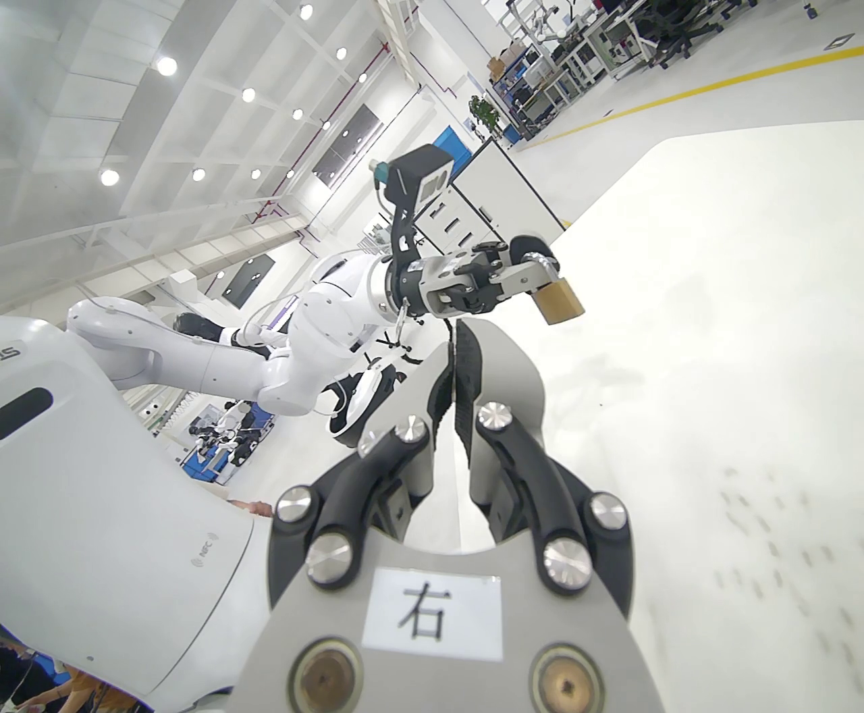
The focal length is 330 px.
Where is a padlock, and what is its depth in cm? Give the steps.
Position in the image: (559, 300)
Edges: (547, 285), (568, 320)
Span in pixels = √((568 − 547)² + (320 − 285)²) = 41 px
True span ≈ 3.3 cm
Depth = focal length × true span ÷ span in pixels = 330 × 3.3 ÷ 41 = 26.6 cm
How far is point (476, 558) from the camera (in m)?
0.059
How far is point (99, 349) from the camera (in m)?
0.438
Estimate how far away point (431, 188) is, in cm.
28.0
